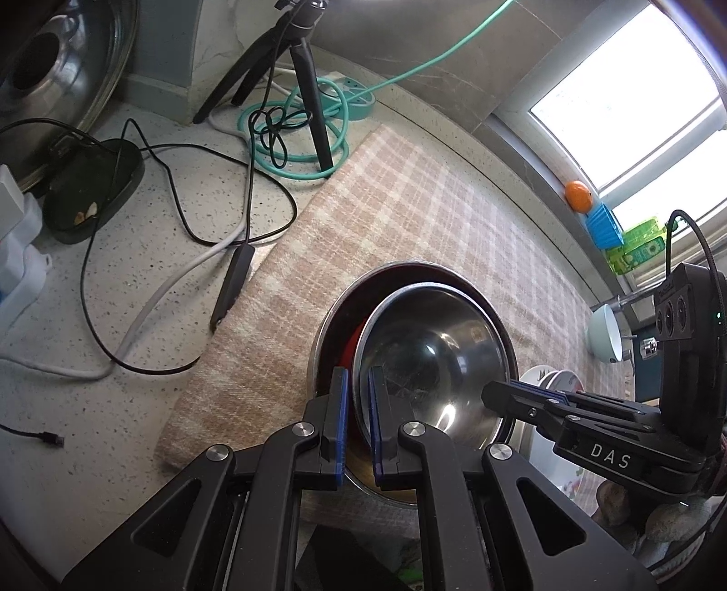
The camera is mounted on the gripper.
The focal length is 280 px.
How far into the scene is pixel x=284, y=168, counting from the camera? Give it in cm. 28.2cm from the camera.
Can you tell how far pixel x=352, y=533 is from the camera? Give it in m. Roughly 0.161m from the viewpoint.
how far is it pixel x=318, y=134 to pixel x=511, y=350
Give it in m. Just about 0.264m.
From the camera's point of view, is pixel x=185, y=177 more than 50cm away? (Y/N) N
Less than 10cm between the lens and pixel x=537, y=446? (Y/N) N
